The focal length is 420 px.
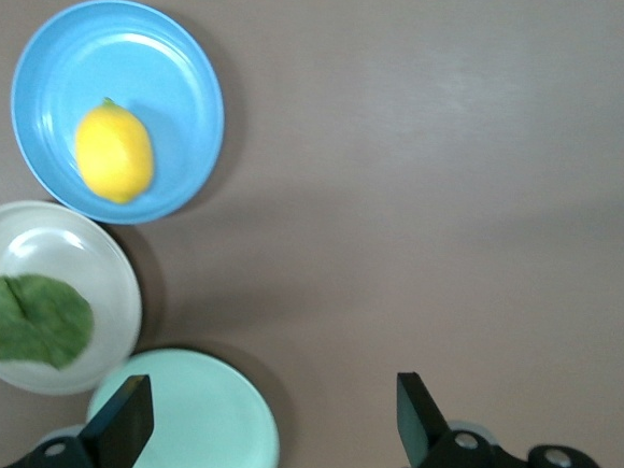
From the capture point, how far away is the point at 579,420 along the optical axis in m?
0.432

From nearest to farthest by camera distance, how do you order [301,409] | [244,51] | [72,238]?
[244,51] < [72,238] < [301,409]

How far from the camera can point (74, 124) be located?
1.279 feet

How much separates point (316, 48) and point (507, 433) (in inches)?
16.96

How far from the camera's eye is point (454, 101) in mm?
381

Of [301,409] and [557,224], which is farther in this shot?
[301,409]

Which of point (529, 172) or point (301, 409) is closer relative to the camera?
point (529, 172)

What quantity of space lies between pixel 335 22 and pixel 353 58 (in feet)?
0.119

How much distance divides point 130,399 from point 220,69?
33.0 centimetres

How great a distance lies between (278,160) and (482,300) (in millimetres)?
243

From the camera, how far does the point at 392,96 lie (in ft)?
1.257

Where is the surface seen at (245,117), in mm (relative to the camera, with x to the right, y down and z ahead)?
(-63, -110, 392)

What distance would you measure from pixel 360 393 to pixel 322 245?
0.162 meters

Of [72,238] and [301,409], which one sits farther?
[301,409]

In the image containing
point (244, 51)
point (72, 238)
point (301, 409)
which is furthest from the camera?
point (301, 409)

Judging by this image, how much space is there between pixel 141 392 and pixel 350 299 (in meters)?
0.297

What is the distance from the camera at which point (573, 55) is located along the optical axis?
0.370 meters

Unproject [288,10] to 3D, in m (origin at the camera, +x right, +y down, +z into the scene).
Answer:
(-0.021, -0.204, 0.373)

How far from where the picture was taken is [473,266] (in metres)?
0.408

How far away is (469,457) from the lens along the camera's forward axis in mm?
100

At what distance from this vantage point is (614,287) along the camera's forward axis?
1.331 ft

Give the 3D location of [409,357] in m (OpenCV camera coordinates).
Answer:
(0.099, 0.126, 0.428)

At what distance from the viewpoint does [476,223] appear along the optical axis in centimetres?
40.0
